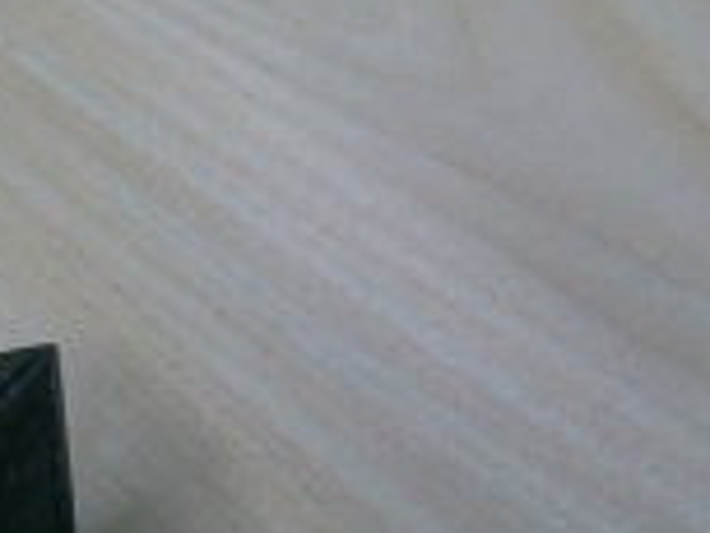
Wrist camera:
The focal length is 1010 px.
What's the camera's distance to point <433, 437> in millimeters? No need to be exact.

103 millimeters

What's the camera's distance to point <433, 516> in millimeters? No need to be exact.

98 millimeters

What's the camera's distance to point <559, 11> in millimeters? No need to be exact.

131 millimeters

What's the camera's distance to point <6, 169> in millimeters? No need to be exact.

123 millimeters

